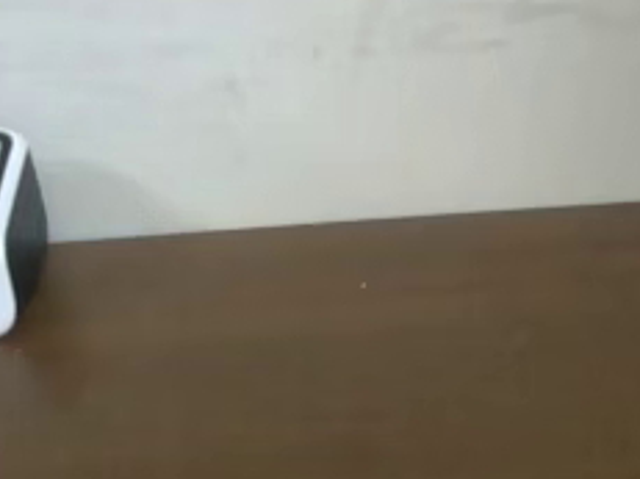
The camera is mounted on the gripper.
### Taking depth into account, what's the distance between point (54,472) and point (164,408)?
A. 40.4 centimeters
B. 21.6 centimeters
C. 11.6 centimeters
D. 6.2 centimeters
D.

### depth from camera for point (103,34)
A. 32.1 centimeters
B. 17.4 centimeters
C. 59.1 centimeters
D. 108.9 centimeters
C.

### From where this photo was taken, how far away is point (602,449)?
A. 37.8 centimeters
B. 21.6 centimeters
A.

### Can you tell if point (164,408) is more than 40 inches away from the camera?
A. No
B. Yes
A.

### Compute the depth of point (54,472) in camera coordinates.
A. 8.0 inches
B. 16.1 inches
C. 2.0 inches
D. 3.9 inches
B.

